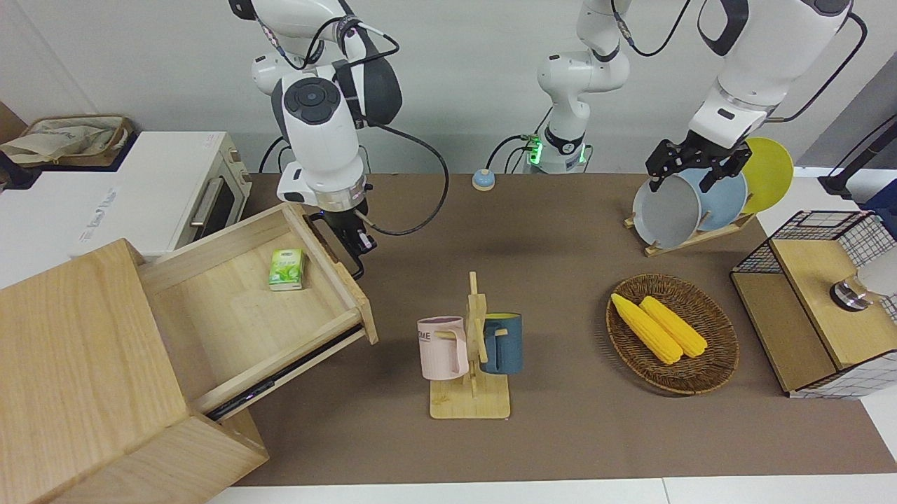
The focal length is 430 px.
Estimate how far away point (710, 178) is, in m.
0.75
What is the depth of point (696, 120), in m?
0.59
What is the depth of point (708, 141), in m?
0.65
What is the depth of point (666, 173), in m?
0.72
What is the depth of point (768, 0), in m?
0.52
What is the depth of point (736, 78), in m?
0.57
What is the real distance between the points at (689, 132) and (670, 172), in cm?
7.1
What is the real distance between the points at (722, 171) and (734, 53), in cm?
21.3
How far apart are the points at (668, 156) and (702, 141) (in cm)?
5.2
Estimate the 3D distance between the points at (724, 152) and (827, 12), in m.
0.21
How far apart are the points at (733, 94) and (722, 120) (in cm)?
3.7
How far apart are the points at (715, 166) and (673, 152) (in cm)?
8.7
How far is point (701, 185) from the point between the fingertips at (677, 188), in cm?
4.3
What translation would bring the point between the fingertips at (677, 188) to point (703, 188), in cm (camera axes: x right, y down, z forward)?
4.4, 0.1, -0.7
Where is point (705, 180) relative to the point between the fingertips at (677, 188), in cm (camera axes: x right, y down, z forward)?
4.3, -1.2, -1.3
